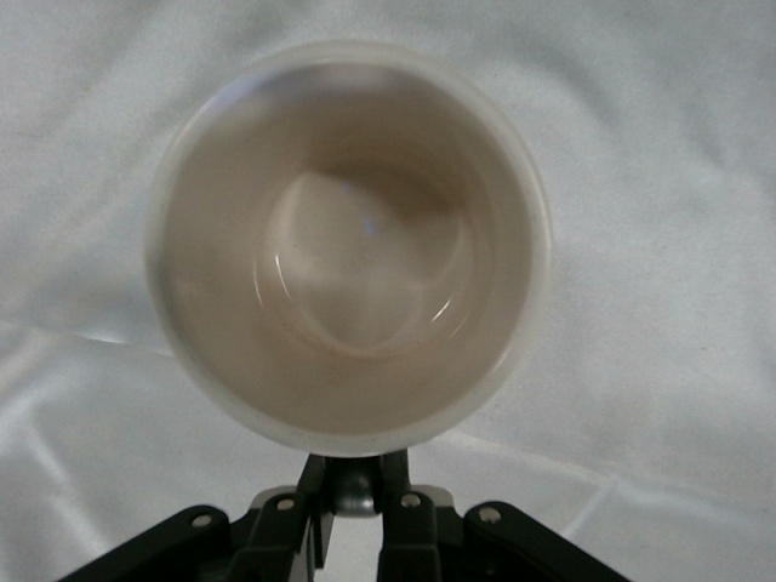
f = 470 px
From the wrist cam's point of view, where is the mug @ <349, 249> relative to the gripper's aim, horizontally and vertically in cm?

0.5 centimeters left, then 7.4 centimeters up

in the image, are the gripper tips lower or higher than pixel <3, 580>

higher

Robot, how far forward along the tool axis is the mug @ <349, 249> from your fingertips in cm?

about 2.9 centimeters

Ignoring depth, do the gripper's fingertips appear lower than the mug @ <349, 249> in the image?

yes

